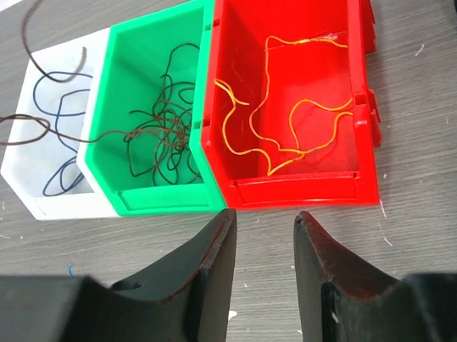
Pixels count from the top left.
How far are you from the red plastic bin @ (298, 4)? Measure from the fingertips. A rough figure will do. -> 23 centimetres
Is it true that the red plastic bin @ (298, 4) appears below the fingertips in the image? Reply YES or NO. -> NO
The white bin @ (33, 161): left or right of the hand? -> left
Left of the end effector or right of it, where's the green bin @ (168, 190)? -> left
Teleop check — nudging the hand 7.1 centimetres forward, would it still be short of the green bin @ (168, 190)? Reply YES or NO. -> YES
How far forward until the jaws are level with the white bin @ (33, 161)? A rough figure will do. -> 18 centimetres
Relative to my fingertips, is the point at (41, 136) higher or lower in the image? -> higher
